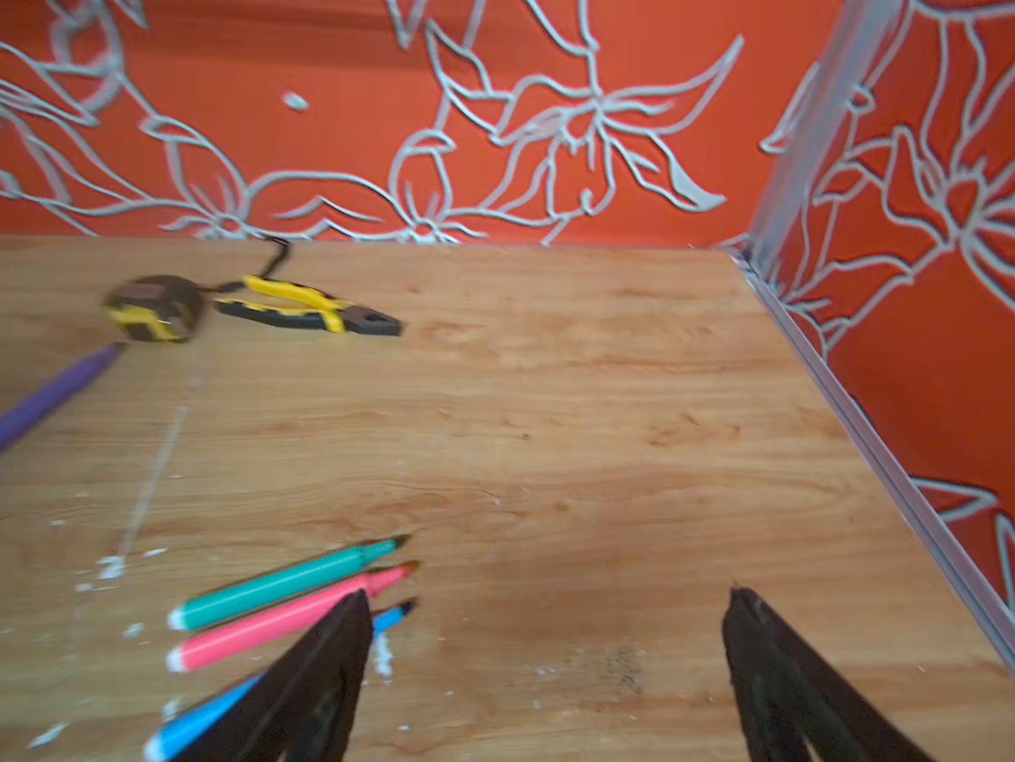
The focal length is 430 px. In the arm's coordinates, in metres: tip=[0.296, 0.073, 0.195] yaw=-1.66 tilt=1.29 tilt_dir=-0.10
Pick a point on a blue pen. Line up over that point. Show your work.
Blue pen: pixel (175, 736)
Going straight down, the gripper lands at: (533, 750)
Gap right in the picture ≈ -0.169 m
Gap up in the picture ≈ 0.004 m
Picture right, in the arm's axes = (cos(yaw), sin(yaw)) = (cos(-1.66), sin(-1.66)) = (-0.089, -0.996)
Picture up, in the arm's axes = (-sin(yaw), cos(yaw)) = (0.996, -0.089)
Move = gap right × picture right + gap up × picture up = -0.169 × (-0.089, -0.996) + 0.004 × (0.996, -0.089) = (0.019, 0.168) m
Target = tip + move = (0.296, 0.073) + (0.019, 0.168) = (0.315, 0.241) m
Distance to move = √(0.019² + 0.168²) = 0.169 m
Lined up before the move (within 0.02 m)? 0.169 ≥ 0.02, so no
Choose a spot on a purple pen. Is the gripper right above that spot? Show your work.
Purple pen: pixel (48, 398)
Going straight down, the gripper lands at: (533, 750)
Gap right in the picture ≈ -0.373 m
Gap up in the picture ≈ 0.194 m
Picture right, in the arm's axes = (cos(yaw), sin(yaw)) = (cos(-1.66), sin(-1.66)) = (-0.089, -0.996)
Picture up, in the arm's axes = (-sin(yaw), cos(yaw)) = (0.996, -0.089)
Move = gap right × picture right + gap up × picture up = -0.373 × (-0.089, -0.996) + 0.194 × (0.996, -0.089) = (0.226, 0.354) m
Target = tip + move = (0.296, 0.073) + (0.226, 0.354) = (0.522, 0.427) m
Distance to move = √(0.226² + 0.354²) = 0.420 m
Lined up (within 0.02 m)? 0.420 ≥ 0.02, so no
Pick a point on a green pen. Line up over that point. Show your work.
Green pen: pixel (285, 583)
Going straight down, the gripper lands at: (533, 750)
Gap right in the picture ≈ -0.147 m
Gap up in the picture ≈ 0.070 m
Picture right, in the arm's axes = (cos(yaw), sin(yaw)) = (cos(-1.66), sin(-1.66)) = (-0.089, -0.996)
Picture up, in the arm's axes = (-sin(yaw), cos(yaw)) = (0.996, -0.089)
Move = gap right × picture right + gap up × picture up = -0.147 × (-0.089, -0.996) + 0.070 × (0.996, -0.089) = (0.083, 0.140) m
Target = tip + move = (0.296, 0.073) + (0.083, 0.140) = (0.379, 0.213) m
Distance to move = √(0.083² + 0.140²) = 0.163 m
Lined up before the move (within 0.02 m)? 0.163 ≥ 0.02, so no
